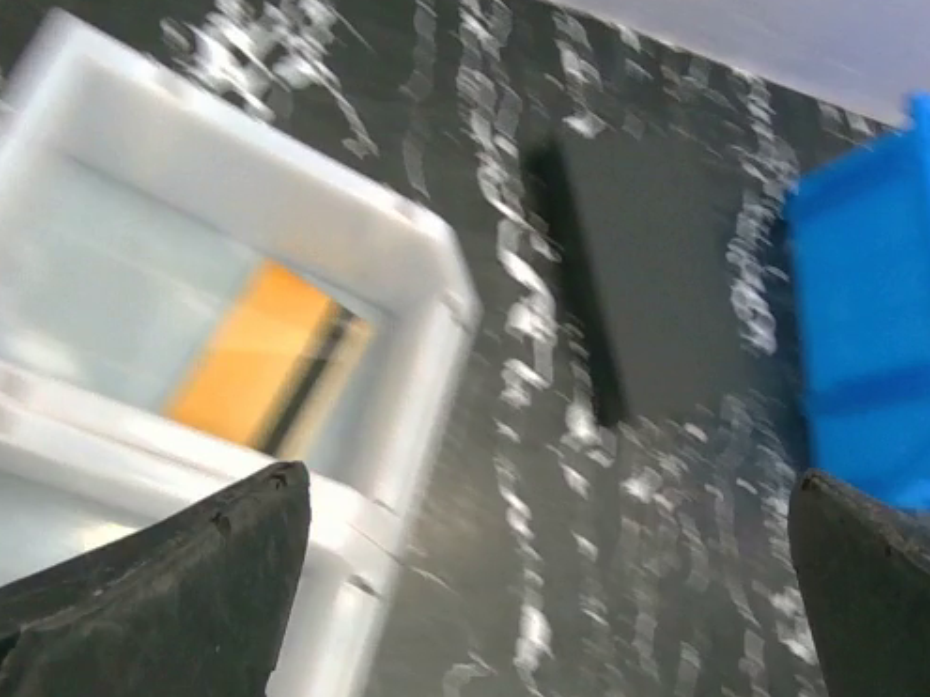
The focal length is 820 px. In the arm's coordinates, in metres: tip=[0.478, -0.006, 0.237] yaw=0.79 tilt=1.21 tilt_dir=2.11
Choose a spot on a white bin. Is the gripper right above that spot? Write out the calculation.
White bin: pixel (247, 209)
Where the gripper would land: (247, 546)
Error right in the picture ~ -0.021 m
Error up in the picture ~ 0.128 m
Picture right, in the arm's axes = (cos(yaw), sin(yaw)) = (cos(0.79), sin(0.79)) = (0.704, 0.710)
Picture up, in the arm's axes = (-sin(yaw), cos(yaw)) = (-0.710, 0.704)
Move = error right * picture right + error up * picture up = -0.021 * (0.704, 0.710) + 0.128 * (-0.710, 0.704) = (-0.106, 0.075) m
New position = tip + move = (0.478, -0.006) + (-0.106, 0.075) = (0.372, 0.069) m
Distance to move = sqrt((-0.106)**2 + 0.075**2) = 0.130 m
Lined up (within 0.02 m)? 0.130 >= 0.02, so no
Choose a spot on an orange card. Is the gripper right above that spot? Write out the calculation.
Orange card: pixel (256, 356)
Where the gripper would land: (247, 546)
Error right in the picture ~ -0.005 m
Error up in the picture ~ 0.079 m
Picture right, in the arm's axes = (cos(yaw), sin(yaw)) = (cos(0.79), sin(0.79)) = (0.704, 0.710)
Picture up, in the arm's axes = (-sin(yaw), cos(yaw)) = (-0.710, 0.704)
Move = error right * picture right + error up * picture up = -0.005 * (0.704, 0.710) + 0.079 * (-0.710, 0.704) = (-0.060, 0.052) m
New position = tip + move = (0.478, -0.006) + (-0.060, 0.052) = (0.418, 0.046) m
Distance to move = sqrt((-0.060)**2 + 0.052**2) = 0.079 m
Lined up (within 0.02 m)? 0.079 >= 0.02, so no
